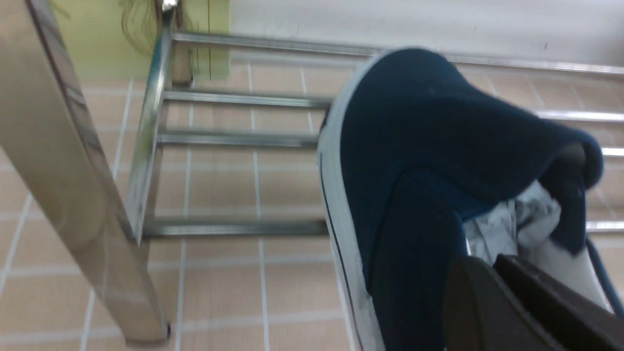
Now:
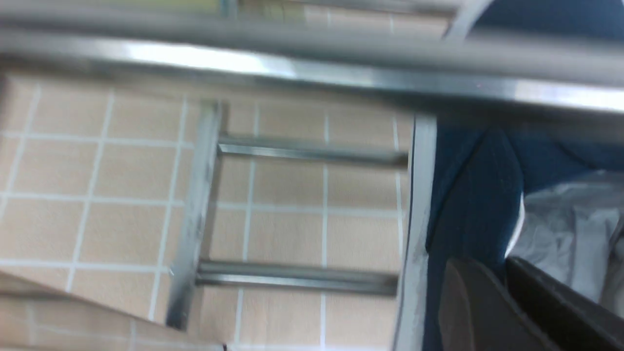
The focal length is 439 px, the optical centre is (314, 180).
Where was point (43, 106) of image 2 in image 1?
out of view
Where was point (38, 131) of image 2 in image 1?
out of view
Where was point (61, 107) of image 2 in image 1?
out of view
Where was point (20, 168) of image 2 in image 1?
out of view
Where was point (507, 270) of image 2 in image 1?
on the gripper
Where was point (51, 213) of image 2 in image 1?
out of view
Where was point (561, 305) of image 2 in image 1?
on the gripper
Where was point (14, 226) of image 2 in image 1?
out of view
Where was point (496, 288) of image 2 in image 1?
on the gripper
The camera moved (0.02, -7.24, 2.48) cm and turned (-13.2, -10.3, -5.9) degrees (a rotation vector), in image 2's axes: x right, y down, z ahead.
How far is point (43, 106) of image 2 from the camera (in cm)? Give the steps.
Same point in image 1: out of view, so can't triangulate
Depth ≈ 29.7 cm
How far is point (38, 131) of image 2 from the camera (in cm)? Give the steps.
Same point in image 1: out of view, so can't triangulate
Depth ≈ 29.0 cm
